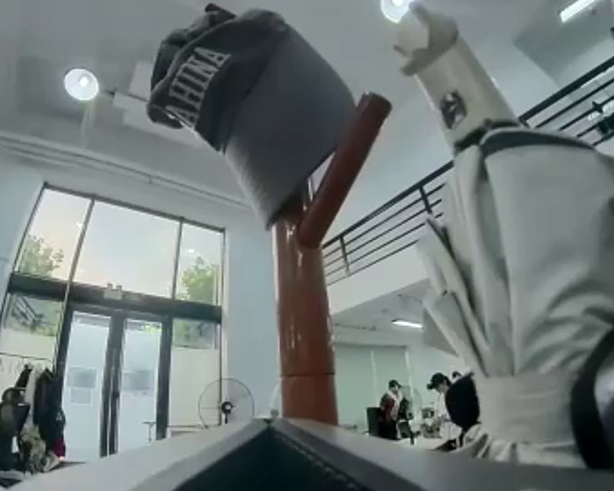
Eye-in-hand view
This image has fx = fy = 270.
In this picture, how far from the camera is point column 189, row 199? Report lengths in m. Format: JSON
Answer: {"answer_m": 4.57}
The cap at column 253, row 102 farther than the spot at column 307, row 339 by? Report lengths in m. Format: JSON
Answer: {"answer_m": 0.03}
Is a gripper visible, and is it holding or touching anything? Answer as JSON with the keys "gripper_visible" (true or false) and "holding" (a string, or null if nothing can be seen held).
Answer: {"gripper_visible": false, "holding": null}
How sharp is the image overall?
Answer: Somewhat soft and grainy
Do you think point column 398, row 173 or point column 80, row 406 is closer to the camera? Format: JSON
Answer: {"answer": "point column 80, row 406"}
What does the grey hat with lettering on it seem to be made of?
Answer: It seems to be made of fabric.
